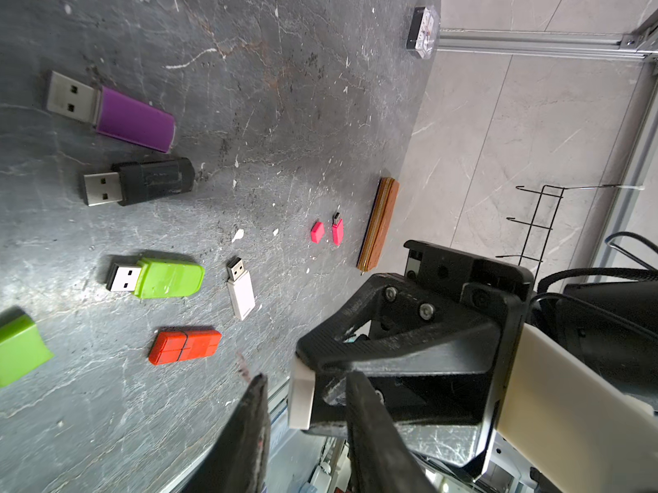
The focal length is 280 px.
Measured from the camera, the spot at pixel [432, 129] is 807 millimetres away.
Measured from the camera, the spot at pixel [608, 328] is 162 millimetres away.
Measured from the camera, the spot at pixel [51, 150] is 90 millimetres away.
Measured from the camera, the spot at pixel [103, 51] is 95 millimetres away.
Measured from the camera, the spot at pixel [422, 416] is 115 millimetres away.
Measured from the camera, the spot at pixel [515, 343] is 134 millimetres away.
